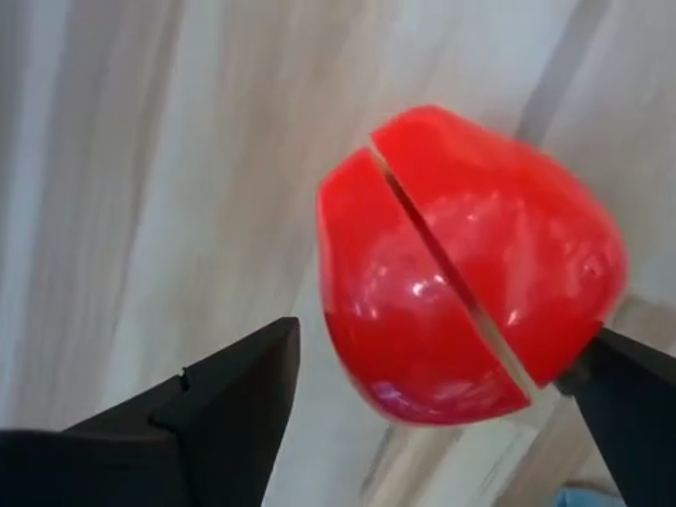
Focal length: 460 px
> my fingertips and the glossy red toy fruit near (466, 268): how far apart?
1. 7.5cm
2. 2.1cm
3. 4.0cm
3. 4.0cm
